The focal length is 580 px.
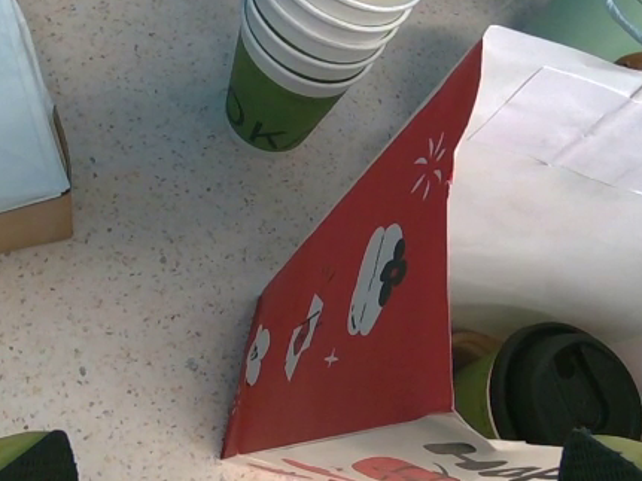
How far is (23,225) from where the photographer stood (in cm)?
32.2

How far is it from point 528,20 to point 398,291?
0.55 m

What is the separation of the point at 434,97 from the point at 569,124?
0.05 metres

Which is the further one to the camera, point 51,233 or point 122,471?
point 51,233

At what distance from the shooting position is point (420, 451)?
0.538 ft

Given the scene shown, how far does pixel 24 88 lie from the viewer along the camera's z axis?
12.90 inches

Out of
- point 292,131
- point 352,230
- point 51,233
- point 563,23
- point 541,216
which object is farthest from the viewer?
point 563,23

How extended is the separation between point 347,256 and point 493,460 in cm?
9.5

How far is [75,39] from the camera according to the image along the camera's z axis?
1.373ft

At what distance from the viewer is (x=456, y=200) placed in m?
0.25

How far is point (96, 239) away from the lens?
14.46 inches

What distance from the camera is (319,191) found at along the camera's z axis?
0.44 metres

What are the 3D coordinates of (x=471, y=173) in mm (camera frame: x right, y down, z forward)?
(59, -26, 230)

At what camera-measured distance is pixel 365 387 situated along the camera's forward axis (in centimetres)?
16.9

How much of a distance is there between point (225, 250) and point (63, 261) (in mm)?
103

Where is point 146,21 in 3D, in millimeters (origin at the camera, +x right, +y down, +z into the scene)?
(-135, -169, 447)

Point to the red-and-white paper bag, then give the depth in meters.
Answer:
[355,343], 0.188 meters

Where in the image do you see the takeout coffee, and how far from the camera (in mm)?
(545, 386), 292 mm

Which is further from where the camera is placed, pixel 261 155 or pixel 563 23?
pixel 563 23
